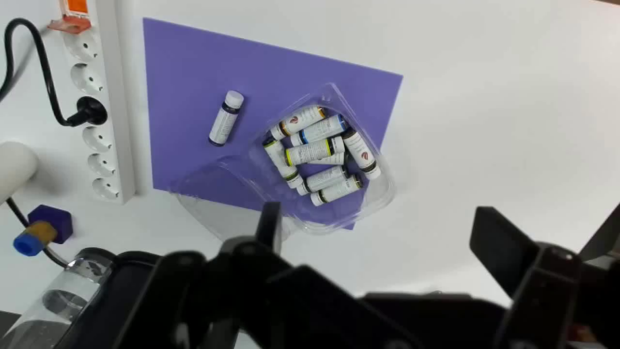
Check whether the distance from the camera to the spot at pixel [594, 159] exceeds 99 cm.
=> No.
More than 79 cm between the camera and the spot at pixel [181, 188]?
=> No.
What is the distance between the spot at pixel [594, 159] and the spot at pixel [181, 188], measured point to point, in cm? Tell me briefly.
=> Around 61.0 cm.
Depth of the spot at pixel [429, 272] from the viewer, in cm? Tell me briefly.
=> Looks like 64.1 cm.
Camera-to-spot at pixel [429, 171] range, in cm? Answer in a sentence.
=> That's 52.4 cm.
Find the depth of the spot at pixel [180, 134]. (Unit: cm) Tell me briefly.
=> 52.1 cm.
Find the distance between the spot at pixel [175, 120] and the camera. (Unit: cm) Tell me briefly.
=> Around 51.0 cm.
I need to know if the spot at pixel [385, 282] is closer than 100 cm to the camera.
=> Yes.
